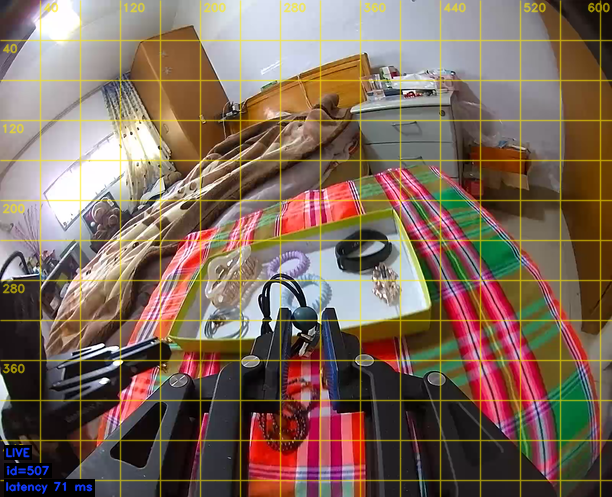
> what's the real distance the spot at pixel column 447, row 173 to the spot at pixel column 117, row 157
2.854 m
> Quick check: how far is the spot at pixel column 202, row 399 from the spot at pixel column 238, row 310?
0.217 m
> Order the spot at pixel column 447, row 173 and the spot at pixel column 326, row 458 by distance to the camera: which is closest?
the spot at pixel column 326, row 458
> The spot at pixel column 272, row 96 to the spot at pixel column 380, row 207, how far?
1.570 m
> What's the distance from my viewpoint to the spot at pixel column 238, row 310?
0.274 m
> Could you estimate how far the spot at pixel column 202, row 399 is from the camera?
0.063 m
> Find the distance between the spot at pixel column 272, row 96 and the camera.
1.408 m
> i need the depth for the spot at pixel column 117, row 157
1.761 m
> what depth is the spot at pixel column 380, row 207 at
0.334 m
